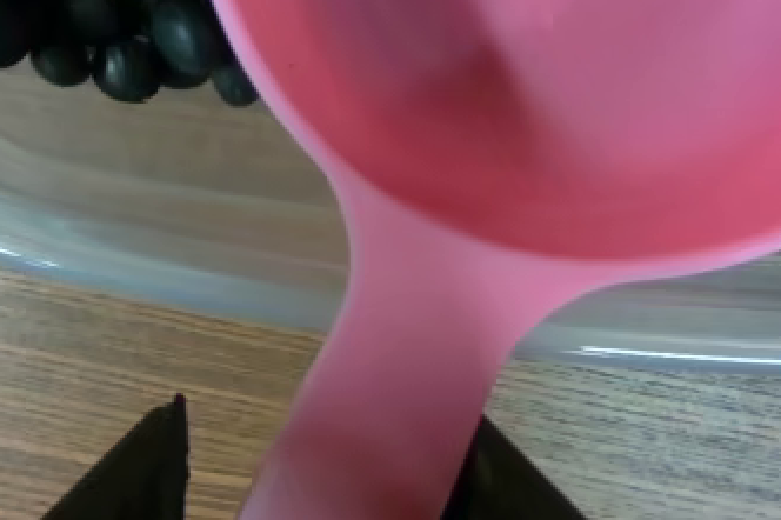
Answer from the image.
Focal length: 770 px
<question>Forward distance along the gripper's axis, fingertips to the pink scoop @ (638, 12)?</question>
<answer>0.4 inches.</answer>
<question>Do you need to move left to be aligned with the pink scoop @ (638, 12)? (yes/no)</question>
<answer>No.</answer>
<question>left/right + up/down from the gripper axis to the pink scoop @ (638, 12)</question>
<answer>Right by 1.4 inches / up by 2.0 inches.</answer>
